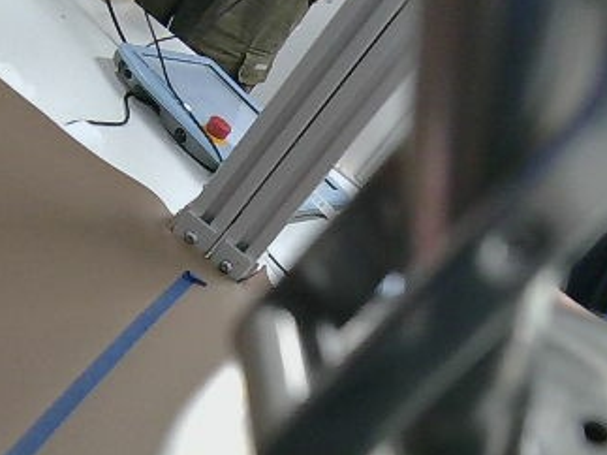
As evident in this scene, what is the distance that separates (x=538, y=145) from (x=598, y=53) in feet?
0.041

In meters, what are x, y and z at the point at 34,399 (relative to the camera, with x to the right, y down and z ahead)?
(-0.132, 0.085, 0.427)

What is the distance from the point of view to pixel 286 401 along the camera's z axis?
0.143m

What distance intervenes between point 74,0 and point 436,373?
3.743 feet

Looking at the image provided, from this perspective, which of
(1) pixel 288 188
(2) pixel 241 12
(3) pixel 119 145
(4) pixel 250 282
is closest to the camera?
(1) pixel 288 188

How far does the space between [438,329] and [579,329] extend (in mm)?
54

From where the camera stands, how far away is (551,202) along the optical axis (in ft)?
0.361

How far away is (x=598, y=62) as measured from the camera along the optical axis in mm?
104

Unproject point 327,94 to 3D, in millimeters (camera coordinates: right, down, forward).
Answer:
(16, -86, 580)

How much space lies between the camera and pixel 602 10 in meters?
0.103

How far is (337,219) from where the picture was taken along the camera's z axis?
0.162m

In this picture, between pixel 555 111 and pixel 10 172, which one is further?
pixel 10 172

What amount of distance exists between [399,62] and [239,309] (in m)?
0.200

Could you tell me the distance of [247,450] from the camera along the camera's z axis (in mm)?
155

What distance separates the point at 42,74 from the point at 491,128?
35.74 inches

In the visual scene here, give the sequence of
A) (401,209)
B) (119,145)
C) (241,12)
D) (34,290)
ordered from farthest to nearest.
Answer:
(241,12), (119,145), (34,290), (401,209)

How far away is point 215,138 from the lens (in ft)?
3.379

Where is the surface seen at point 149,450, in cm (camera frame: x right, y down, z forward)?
(-8.1, 11.7, 44.9)

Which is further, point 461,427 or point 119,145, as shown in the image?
point 119,145

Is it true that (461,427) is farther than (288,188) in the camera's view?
No

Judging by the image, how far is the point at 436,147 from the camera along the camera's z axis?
0.373ft

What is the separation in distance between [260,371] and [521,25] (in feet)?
0.251

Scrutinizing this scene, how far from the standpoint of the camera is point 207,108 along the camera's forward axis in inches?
42.88
